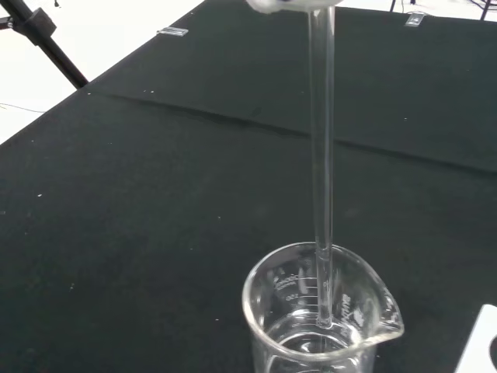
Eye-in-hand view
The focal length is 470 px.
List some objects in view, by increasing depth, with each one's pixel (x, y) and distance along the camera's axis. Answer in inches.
clear glass beaker: [279, 293], 10.4 in
black tripod: [36, 26], 22.5 in

